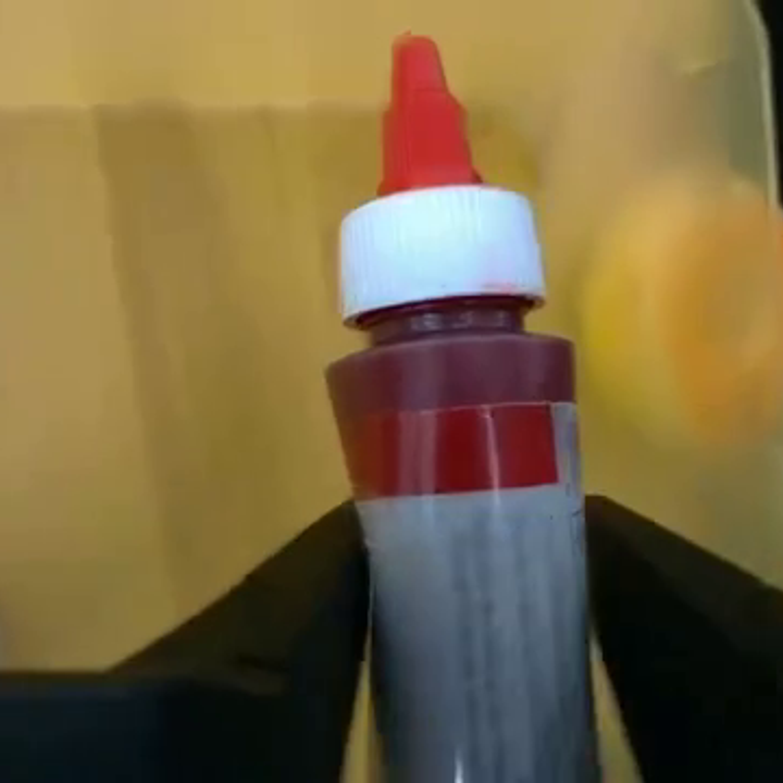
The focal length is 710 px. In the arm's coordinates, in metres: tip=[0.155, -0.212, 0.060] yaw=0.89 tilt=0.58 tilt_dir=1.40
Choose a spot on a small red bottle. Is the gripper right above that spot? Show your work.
Small red bottle: at (451, 399)
Where the gripper would land: (324, 462)
Error right in the image ≈ -0.019 m (measured parallel to the ground, though from here the point appears right of the landing spot)
Error up in the image ≈ 0.022 m
Image right, in the arm's axes = (cos(yaw), sin(yaw)) = (cos(0.89), sin(0.89)) = (0.629, 0.777)
Image up, in the arm's axes = (-sin(yaw), cos(yaw)) = (-0.777, 0.629)
Move = error right · image right + error up · image up = -0.019 · (0.629, 0.777) + 0.022 · (-0.777, 0.629) = (-0.029, -0.001) m
Goal = tip + move = (0.155, -0.212) + (-0.029, -0.001) = (0.126, -0.213) m
Distance to move = √((-0.029)² + (-0.001)²) = 0.029 m
Lined up (within 0.02 m)? 0.029 ≥ 0.02, so no
